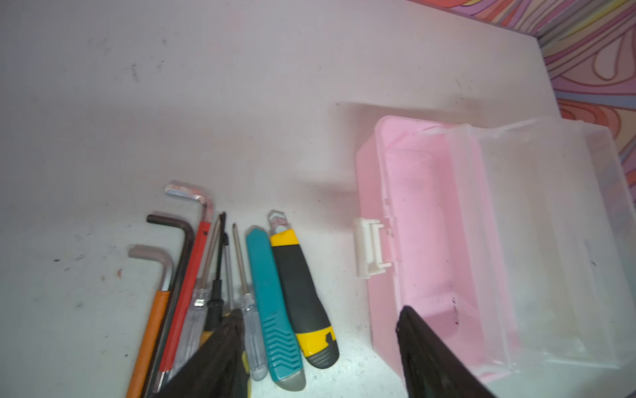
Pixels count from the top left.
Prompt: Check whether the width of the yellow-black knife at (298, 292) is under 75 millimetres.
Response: yes

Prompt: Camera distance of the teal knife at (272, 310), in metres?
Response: ~0.23 metres

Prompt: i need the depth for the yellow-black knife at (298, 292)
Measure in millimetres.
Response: ~242 millimetres

